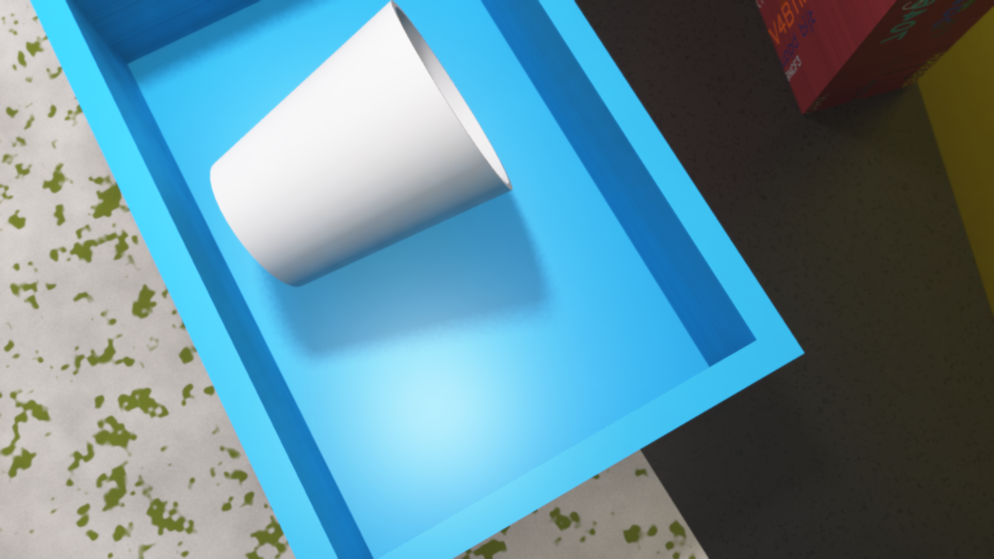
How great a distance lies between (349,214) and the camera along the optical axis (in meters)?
0.324

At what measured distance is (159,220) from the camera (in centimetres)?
32.9

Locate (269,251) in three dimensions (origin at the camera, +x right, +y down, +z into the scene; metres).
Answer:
(-0.090, -0.011, 0.331)

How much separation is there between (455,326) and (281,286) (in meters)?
0.085

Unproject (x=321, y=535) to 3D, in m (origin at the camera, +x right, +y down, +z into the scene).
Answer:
(-0.063, 0.092, 0.300)

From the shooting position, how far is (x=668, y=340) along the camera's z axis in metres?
0.391

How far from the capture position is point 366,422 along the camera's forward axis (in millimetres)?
381

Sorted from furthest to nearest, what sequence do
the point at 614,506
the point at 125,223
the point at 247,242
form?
the point at 125,223 → the point at 614,506 → the point at 247,242

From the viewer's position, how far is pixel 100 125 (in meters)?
0.338

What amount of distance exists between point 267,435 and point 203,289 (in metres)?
0.062

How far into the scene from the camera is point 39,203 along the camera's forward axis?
0.409 metres

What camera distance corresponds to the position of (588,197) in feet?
1.338

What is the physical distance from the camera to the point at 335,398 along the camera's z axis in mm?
383

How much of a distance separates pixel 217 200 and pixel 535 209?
0.490 ft

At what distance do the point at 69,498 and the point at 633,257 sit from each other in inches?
11.02

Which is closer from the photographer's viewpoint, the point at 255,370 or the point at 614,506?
the point at 255,370

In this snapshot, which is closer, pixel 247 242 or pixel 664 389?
pixel 247 242

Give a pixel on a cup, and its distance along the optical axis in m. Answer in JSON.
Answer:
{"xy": [357, 157], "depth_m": 0.313}
